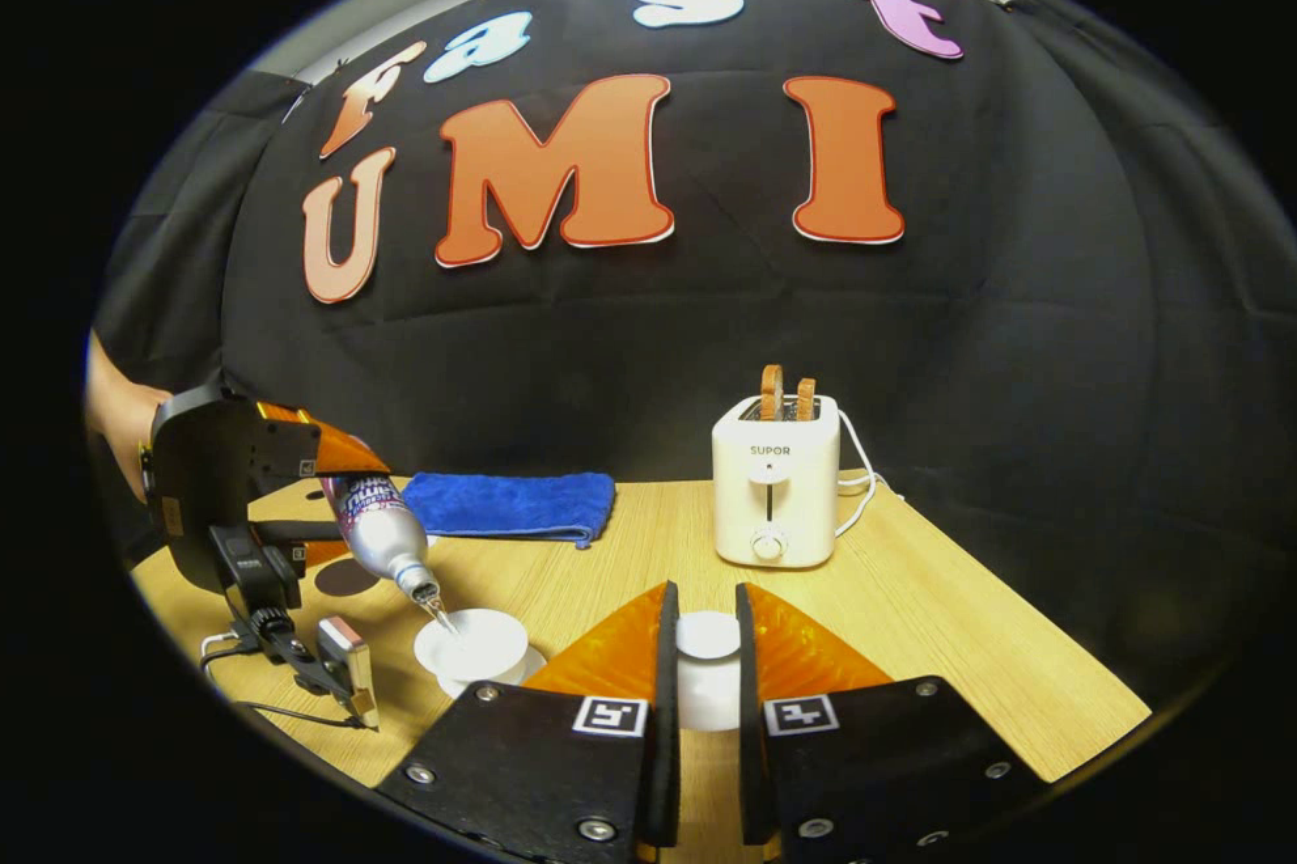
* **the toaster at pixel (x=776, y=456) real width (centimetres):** 11.3
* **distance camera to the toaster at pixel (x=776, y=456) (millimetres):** 351
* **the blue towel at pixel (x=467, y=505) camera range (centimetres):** 49.8
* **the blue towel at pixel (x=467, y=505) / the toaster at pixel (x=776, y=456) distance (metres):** 0.427
